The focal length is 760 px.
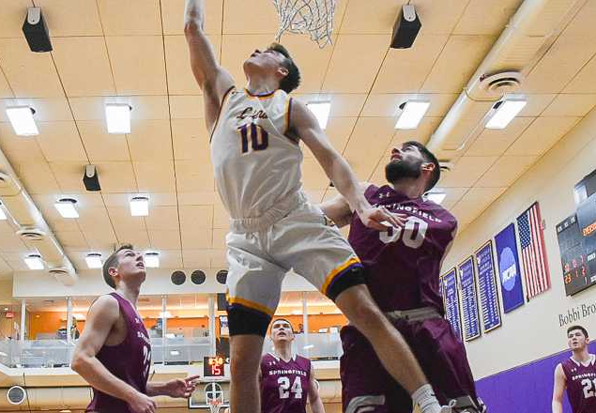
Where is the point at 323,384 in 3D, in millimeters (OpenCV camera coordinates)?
(784, 5538, 23684)

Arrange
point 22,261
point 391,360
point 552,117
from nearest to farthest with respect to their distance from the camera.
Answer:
point 391,360 < point 552,117 < point 22,261

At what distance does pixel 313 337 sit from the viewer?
2312 cm

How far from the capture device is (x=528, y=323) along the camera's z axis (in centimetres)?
1616

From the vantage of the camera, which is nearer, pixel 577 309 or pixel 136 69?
pixel 136 69

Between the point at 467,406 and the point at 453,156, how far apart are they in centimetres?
1227

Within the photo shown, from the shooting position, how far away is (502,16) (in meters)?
10.2

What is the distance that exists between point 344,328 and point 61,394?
22.6 metres

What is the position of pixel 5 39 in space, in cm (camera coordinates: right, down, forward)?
(-394, -224, 1011)

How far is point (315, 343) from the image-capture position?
23.1 meters

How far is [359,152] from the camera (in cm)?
1451

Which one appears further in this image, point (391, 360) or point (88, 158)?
point (88, 158)

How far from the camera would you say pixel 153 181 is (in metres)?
15.7

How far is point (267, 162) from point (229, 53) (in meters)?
8.30

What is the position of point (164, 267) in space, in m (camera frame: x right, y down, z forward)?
(-4.14, 1.91, 23.45)

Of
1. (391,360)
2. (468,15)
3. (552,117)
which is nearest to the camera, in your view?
(391,360)

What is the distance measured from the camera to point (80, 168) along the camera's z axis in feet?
48.2

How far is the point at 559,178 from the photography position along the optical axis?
14.5 metres

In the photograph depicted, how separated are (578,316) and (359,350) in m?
12.3

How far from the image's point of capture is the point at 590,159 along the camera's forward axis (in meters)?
13.3

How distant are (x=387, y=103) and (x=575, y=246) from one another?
14.6 feet

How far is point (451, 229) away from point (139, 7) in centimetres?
756
